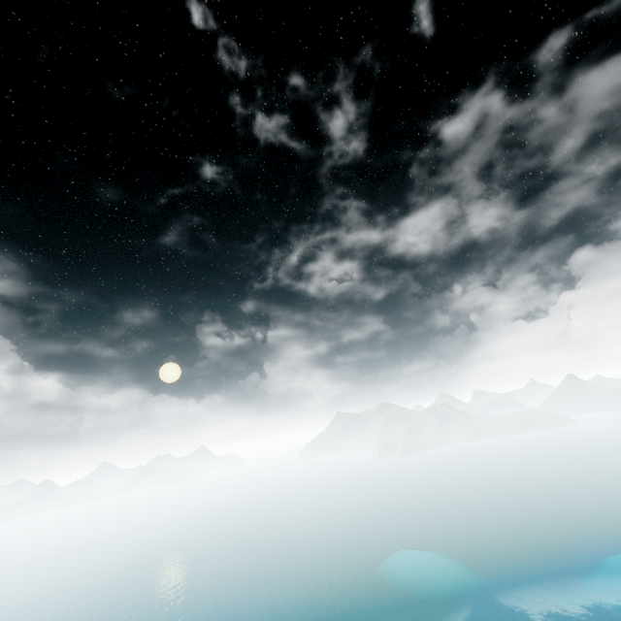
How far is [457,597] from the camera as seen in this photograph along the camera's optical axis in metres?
66.9

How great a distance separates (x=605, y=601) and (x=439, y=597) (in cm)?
2960

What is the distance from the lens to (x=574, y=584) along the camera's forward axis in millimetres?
63281

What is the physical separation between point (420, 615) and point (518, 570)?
2942cm

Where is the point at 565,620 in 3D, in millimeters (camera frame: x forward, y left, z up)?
(55344, -45399, -55257)

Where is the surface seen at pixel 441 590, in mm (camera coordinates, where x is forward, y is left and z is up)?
(68688, -29085, -61926)

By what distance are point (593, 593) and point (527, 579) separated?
16.7 meters

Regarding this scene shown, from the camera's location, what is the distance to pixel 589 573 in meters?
65.1

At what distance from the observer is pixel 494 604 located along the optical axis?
2510 inches

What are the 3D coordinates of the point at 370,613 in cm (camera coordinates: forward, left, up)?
(7519, -1445, -7343)

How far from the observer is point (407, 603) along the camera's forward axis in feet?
230

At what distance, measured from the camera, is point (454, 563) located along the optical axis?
77.1 m

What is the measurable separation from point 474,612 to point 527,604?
1014cm

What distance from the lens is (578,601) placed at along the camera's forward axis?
57.5 m

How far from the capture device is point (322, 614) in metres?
76.8

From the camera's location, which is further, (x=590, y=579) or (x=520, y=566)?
(x=520, y=566)

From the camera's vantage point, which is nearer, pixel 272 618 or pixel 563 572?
pixel 563 572

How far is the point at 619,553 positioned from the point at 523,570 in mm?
20320

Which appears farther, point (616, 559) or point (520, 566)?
point (520, 566)

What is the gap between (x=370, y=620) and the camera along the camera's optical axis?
7269 cm

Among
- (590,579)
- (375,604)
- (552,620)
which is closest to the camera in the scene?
(552,620)

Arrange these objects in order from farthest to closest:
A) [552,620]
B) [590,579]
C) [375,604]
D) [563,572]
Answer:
[375,604], [563,572], [590,579], [552,620]

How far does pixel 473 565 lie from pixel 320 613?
40535 mm
